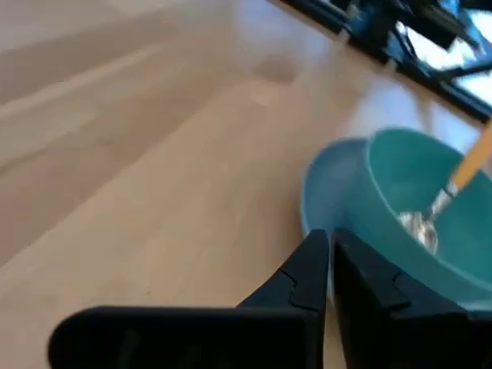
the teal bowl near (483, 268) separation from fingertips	22.5 cm
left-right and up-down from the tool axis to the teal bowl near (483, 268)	right: 14.5 cm and down: 10.1 cm
